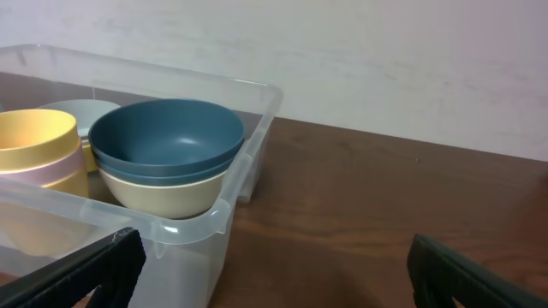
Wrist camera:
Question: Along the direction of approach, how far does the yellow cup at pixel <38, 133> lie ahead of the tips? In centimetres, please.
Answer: 15.2 cm

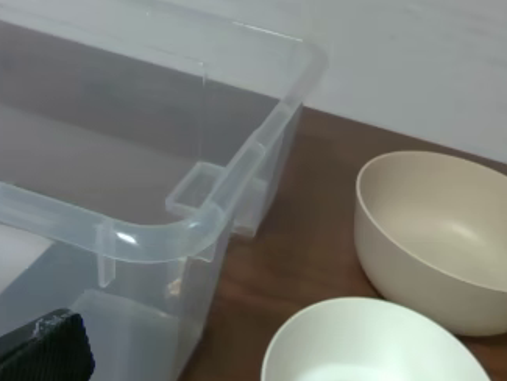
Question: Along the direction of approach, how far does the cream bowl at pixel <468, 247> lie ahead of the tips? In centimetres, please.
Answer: 29.2 cm

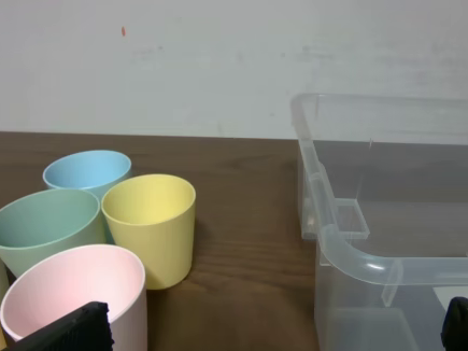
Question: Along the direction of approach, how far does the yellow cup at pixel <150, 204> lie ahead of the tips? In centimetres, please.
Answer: 22.3 cm

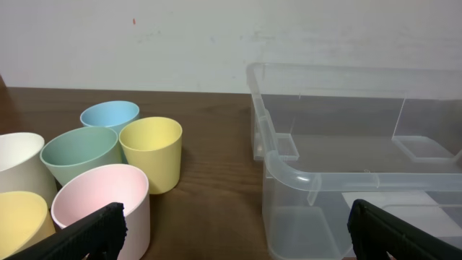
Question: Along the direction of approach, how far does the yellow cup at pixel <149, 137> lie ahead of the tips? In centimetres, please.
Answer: 22.2 cm

